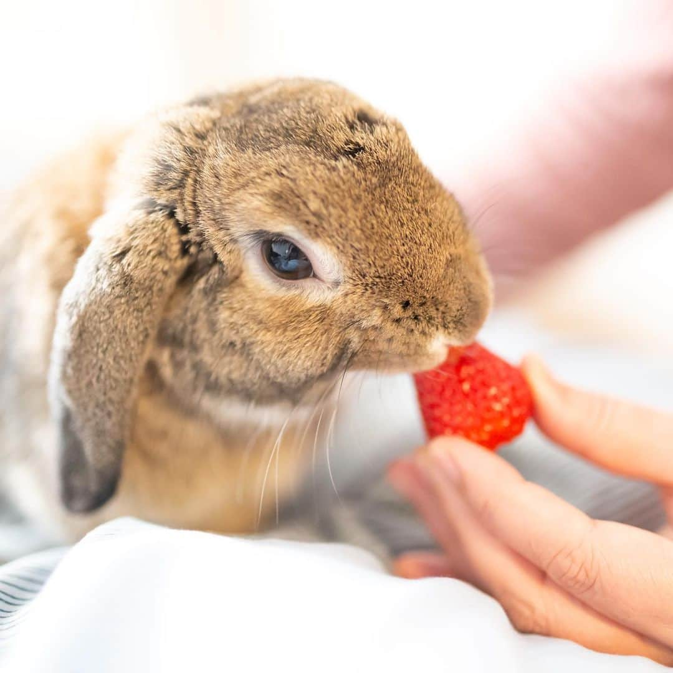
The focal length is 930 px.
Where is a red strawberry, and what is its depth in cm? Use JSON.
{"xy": [474, 397], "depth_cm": 22.0}
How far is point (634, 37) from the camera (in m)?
0.27
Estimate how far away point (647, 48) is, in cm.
26.3
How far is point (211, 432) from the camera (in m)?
0.25
